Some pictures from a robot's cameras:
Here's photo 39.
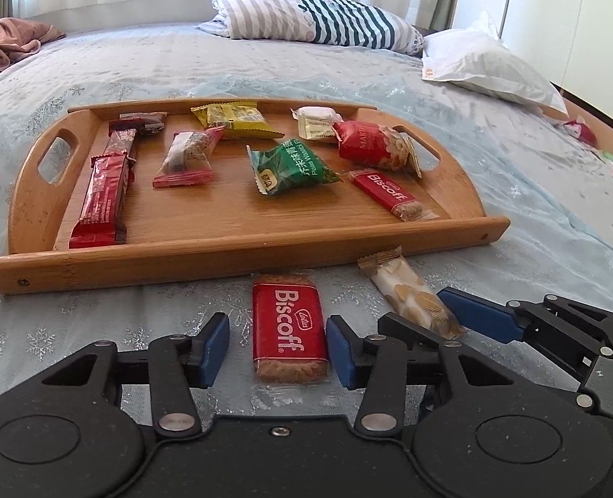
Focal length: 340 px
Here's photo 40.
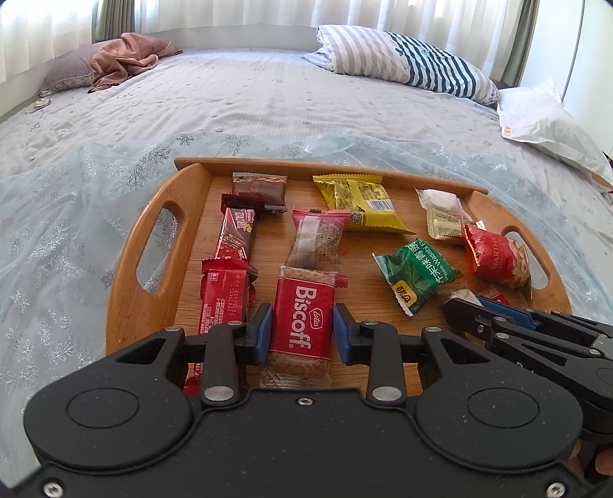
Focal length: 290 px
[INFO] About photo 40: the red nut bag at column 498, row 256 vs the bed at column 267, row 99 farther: the bed
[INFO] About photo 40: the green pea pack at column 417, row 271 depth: 193mm
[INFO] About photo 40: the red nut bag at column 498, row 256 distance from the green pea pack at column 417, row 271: 83mm
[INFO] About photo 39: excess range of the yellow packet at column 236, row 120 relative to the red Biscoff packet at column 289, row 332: 167mm
